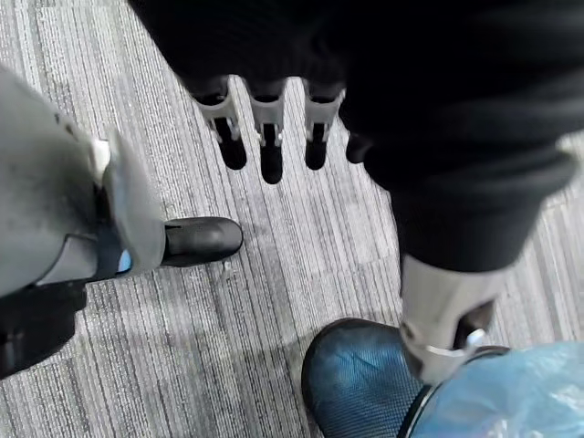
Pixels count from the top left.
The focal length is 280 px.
The z-distance from the camera to the point at 113,224 is 13 cm.
From the lens, the point at 349,286 is about 46 cm away.
The distance from the point at 113,224 to the point at 46,302 is 4 cm.
Comparing the point at 270,84 with the point at 224,329, the nearer to the camera is the point at 270,84.
Of the two, the point at 46,302 and the point at 219,172, the farther is the point at 219,172.
